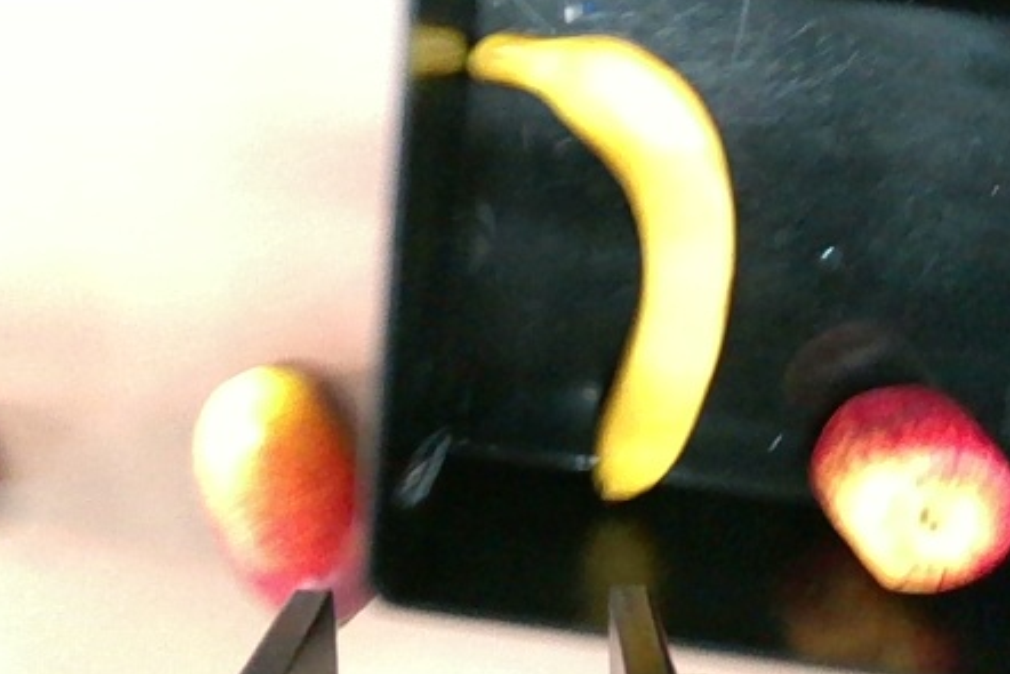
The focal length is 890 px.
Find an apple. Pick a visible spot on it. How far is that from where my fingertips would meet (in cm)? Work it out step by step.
Where the fingertips would meet: at (472, 634), depth ~ 16.4 cm
Apple: at (924, 496), depth ~ 32.2 cm
Forward = object depth - fingertip depth = 32.2 - 16.4 = 15.8 cm
Right of the fingertips ~ 15.5 cm
Down from the fingertips ~ 1.0 cm
Straight-line distance = sqrt(forward**2 + right**2 + down**2) = sqrt(15.8**2 + 15.5**2 + 1.0**2) = 22.2 cm
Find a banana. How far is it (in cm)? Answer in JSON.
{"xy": [620, 97], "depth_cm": 31.3}
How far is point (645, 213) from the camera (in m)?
0.327
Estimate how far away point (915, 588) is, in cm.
33.8
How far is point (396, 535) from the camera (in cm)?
32.5
